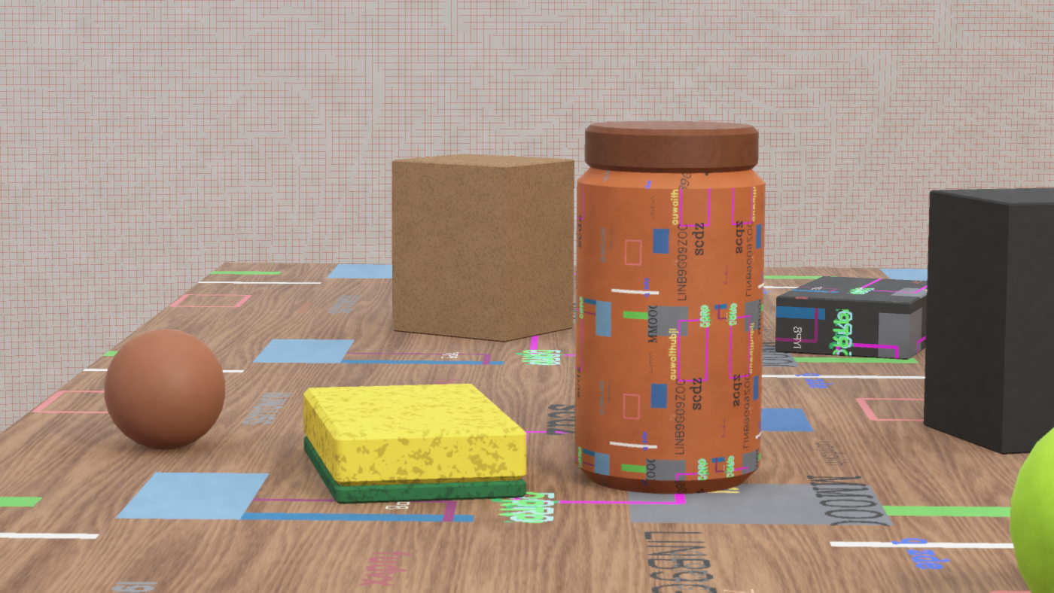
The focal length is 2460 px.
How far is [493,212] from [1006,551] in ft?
1.627

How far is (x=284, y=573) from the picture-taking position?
0.736m

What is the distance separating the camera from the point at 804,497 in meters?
0.853

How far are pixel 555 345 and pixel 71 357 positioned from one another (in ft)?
10.035

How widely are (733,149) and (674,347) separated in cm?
7.1

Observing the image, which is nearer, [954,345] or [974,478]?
[974,478]

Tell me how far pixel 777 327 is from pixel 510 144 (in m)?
3.152

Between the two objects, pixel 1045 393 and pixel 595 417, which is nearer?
pixel 595 417

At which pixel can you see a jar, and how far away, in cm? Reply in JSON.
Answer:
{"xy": [669, 306], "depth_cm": 84.3}

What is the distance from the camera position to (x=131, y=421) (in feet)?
3.008

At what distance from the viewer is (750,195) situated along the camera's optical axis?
851mm

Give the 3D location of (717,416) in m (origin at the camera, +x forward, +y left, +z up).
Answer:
(0.852, -0.066, -0.042)

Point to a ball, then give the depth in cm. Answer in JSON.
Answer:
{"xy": [164, 389], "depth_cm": 91.1}

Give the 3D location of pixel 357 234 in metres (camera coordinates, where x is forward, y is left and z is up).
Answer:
(4.278, 0.296, 0.108)

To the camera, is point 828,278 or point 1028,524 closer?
point 1028,524

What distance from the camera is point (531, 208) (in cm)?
123.8

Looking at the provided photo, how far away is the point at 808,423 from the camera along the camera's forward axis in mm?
1001

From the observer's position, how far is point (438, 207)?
1.241 metres

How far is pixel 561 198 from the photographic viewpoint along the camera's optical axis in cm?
126.1
